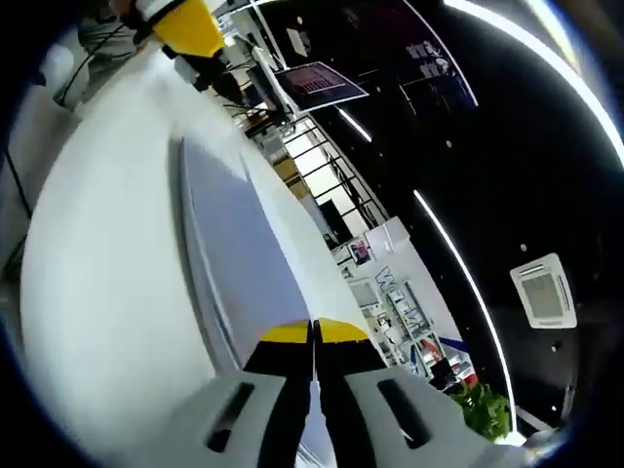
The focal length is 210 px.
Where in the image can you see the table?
(87,283)

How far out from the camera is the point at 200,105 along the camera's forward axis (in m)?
0.274

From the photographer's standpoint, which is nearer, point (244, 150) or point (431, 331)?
point (244, 150)

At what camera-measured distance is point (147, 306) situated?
70mm

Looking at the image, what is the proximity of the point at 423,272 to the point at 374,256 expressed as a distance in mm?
2517

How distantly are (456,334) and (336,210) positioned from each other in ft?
15.924

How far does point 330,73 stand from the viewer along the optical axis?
59.1 cm

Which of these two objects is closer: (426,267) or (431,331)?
(431,331)

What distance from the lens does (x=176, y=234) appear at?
0.119 metres

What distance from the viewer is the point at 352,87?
21.22 inches

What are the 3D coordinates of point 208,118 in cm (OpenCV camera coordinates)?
(-18.6, -20.0, 29.1)

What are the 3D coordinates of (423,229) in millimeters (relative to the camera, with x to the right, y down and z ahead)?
(2607, -31, 4332)

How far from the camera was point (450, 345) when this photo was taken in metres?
3.769

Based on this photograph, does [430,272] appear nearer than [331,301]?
No

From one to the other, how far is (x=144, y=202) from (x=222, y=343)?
98 millimetres

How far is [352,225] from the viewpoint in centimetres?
569.1

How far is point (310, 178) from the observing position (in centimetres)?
582.9

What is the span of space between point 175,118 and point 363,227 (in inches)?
222.75
